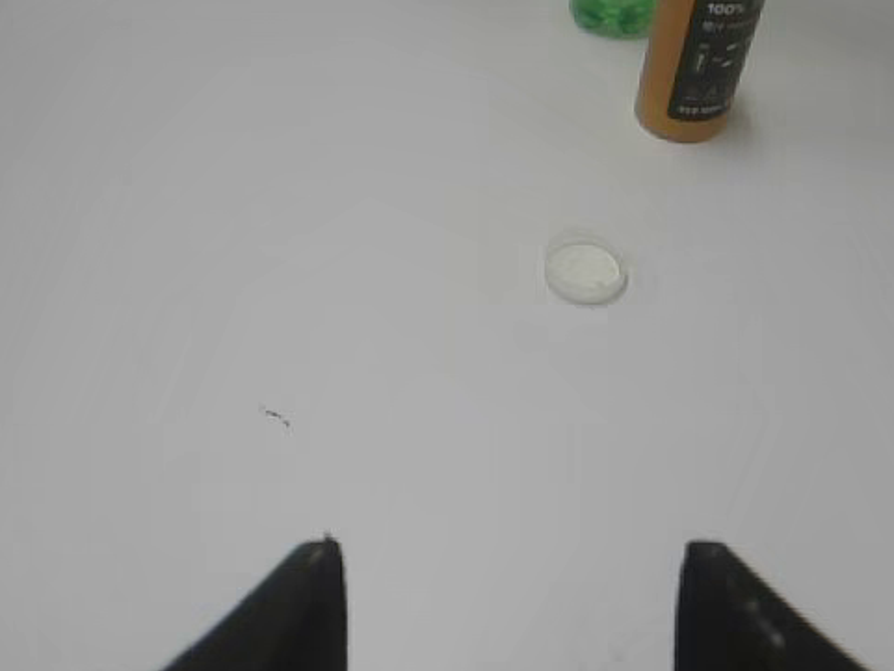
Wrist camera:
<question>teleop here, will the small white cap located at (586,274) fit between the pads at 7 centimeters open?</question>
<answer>yes</answer>
